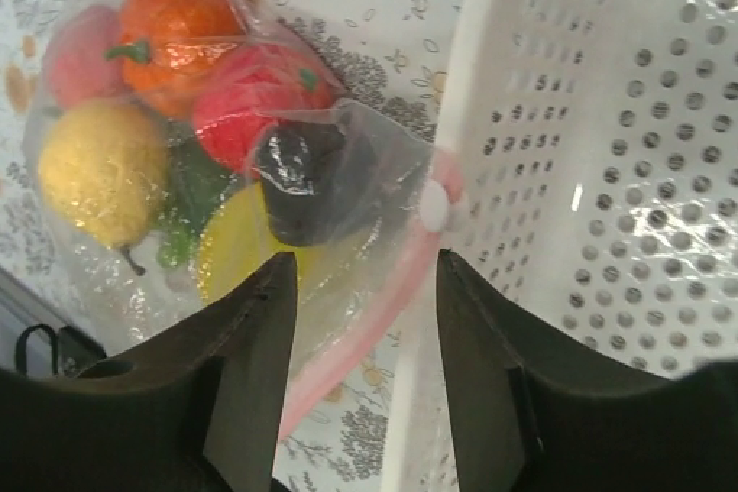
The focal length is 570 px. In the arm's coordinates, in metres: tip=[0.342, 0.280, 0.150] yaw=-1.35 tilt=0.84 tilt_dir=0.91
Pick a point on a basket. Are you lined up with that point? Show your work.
Basket: at (635, 126)
Where the gripper would land, going straight down: (456, 217)
Error right in the image ≈ 0.037 m
Error up in the image ≈ 0.024 m
Image right, in the arm's axes = (cos(yaw), sin(yaw)) = (cos(-1.35), sin(-1.35)) = (0.219, -0.976)
Image up, in the arm's axes = (-sin(yaw), cos(yaw)) = (0.976, 0.219)
Move = error right × image right + error up × image up = 0.037 × (0.219, -0.976) + 0.024 × (0.976, 0.219) = (0.032, -0.031) m
Target = tip + move = (0.342, 0.280) + (0.032, -0.031) = (0.374, 0.249) m
Distance to move = √(0.032² + (-0.031)²) = 0.045 m
Lined up (within 0.02 m)? 0.045 ≥ 0.02, so no
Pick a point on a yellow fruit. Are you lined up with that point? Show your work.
Yellow fruit: at (102, 170)
Where the gripper would land, going straight down: (456, 217)
Error right in the image ≈ -0.202 m
Error up in the image ≈ -0.008 m (as if seen from straight overhead; perspective puts the point's pixel above the landing spot)
Image right, in the arm's axes = (cos(yaw), sin(yaw)) = (cos(-1.35), sin(-1.35)) = (0.219, -0.976)
Image up, in the arm's axes = (-sin(yaw), cos(yaw)) = (0.976, 0.219)
Move = error right × image right + error up × image up = -0.202 × (0.219, -0.976) + (-0.008) × (0.976, 0.219) = (-0.052, 0.195) m
Target = tip + move = (0.342, 0.280) + (-0.052, 0.195) = (0.290, 0.475) m
Distance to move = √((-0.052)² + 0.195²) = 0.202 m
Lined up (within 0.02 m)? 0.202 ≥ 0.02, so no
